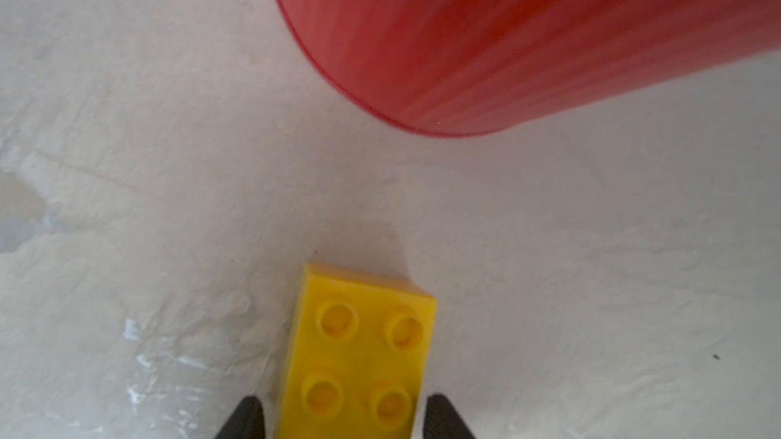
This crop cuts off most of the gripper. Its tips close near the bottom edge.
**Which direction along the image's vertical axis must the gripper shift to point at the yellow brick at (359, 338)?**
up

